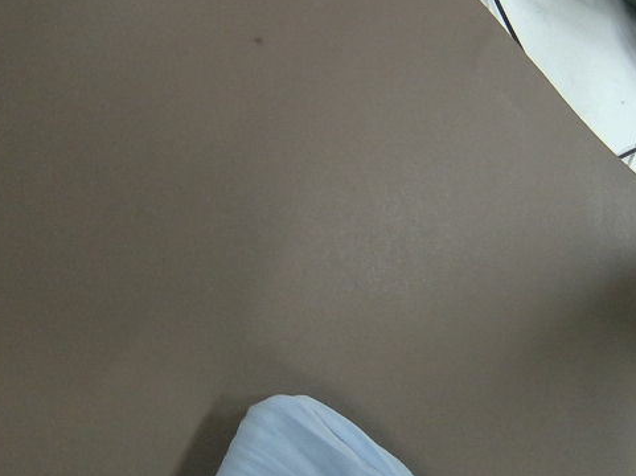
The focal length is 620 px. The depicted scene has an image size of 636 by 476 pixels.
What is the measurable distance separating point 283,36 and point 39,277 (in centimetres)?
13.5

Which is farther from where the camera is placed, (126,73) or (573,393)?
(573,393)

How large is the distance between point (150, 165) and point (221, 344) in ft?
0.220

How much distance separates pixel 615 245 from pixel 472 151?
103 mm

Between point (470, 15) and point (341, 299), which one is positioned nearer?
point (341, 299)

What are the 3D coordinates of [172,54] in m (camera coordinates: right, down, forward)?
(-0.054, -0.068, 0.226)

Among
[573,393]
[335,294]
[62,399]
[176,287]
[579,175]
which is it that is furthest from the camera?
[579,175]

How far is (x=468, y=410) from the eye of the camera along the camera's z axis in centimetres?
26.0

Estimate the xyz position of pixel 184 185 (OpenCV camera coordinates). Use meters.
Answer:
(-0.048, -0.019, 0.218)

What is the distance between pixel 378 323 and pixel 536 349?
88 millimetres

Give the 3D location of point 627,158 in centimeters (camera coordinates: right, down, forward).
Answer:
(26.3, -6.8, 53.1)

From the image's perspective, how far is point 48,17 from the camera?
8.09 inches

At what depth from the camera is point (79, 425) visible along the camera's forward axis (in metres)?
0.186

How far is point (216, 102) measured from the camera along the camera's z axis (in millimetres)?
231

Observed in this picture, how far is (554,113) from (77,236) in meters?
0.249

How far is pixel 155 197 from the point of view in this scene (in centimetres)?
21.2

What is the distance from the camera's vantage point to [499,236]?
289 mm

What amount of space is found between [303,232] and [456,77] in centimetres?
11.9

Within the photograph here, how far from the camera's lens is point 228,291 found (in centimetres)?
21.8

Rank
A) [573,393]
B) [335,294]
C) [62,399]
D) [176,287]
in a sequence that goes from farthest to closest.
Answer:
[573,393] → [335,294] → [176,287] → [62,399]

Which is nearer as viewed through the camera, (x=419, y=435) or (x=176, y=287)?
(x=176, y=287)

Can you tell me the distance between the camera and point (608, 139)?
1.716 ft

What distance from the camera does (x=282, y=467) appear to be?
202 mm
